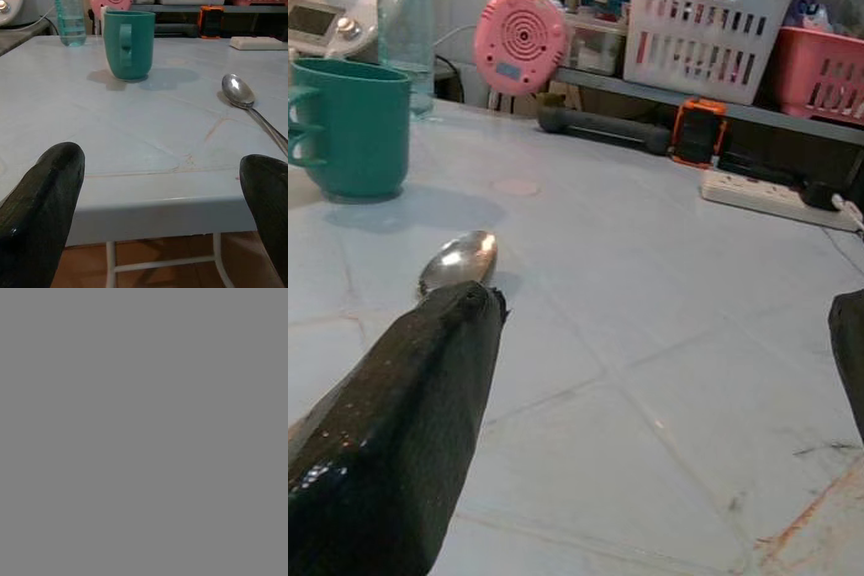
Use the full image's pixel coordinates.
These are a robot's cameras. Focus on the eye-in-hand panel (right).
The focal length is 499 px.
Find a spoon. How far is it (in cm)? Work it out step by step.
Pixel: (456, 262)
Edge pixels: (424, 269), (496, 255)
Size in the image = √((496 - 424)² + (269 - 255)²) = 73 px
Actual size ≈ 4.3 cm
Depth = focal length · actual size / size in the image = 499 · 4.3 / 73 = 29.4 cm
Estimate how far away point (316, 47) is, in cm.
88.0
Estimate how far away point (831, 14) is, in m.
0.729
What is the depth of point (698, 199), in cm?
58.5
